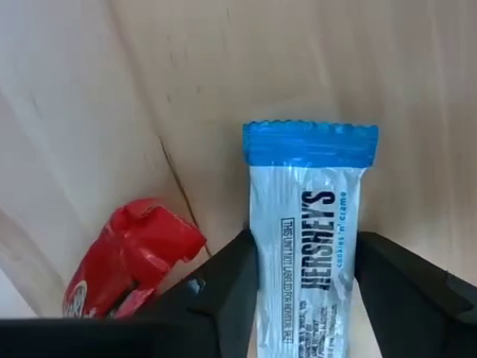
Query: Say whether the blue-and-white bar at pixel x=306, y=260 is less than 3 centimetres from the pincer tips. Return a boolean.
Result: True
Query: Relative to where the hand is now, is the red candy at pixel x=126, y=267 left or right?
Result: Left, judging by the image.
